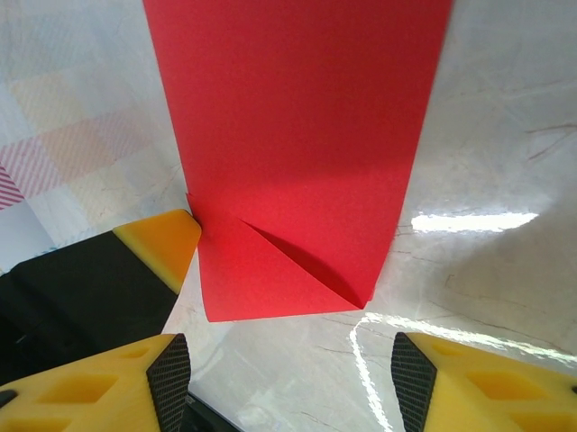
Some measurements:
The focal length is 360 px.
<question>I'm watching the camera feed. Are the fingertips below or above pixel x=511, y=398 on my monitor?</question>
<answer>above</answer>
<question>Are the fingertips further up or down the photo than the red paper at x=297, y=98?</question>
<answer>down</answer>
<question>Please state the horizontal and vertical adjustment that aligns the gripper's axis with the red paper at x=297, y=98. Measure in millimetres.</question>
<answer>right by 2mm, then up by 59mm</answer>
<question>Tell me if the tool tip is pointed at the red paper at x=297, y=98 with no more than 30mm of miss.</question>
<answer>nope</answer>
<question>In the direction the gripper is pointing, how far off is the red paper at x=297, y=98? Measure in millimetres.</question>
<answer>~30mm</answer>
